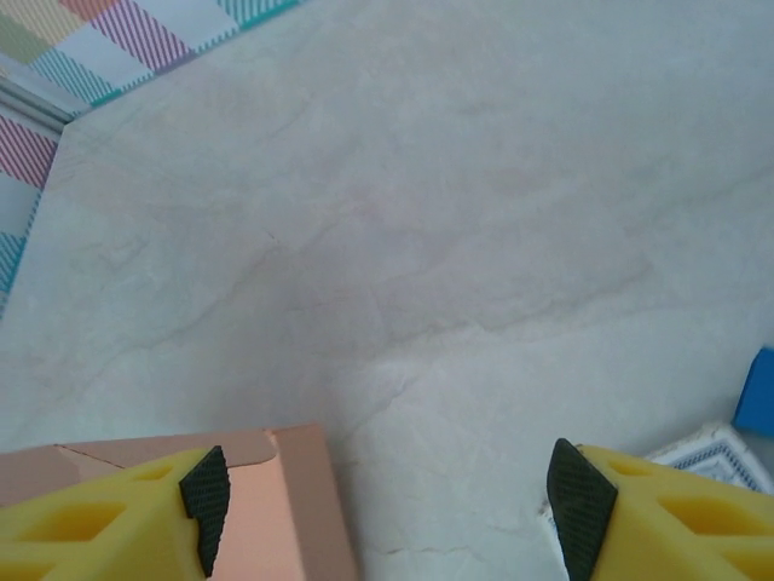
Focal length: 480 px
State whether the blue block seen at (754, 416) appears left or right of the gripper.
I'm going with right.

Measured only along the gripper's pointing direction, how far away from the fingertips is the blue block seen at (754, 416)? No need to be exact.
Approx. 7 cm.

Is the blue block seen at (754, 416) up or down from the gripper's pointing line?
The gripper should go down.

